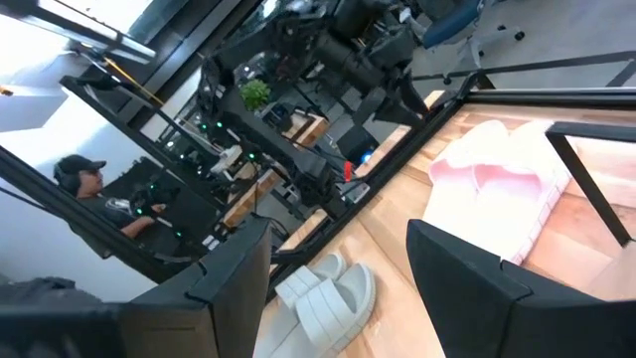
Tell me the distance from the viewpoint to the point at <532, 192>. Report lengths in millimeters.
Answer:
about 392 mm
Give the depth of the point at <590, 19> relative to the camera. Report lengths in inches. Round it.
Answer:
about 82 in
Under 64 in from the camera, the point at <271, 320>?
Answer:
yes
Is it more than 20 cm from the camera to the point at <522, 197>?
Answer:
yes
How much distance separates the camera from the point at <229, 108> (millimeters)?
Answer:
about 641 mm
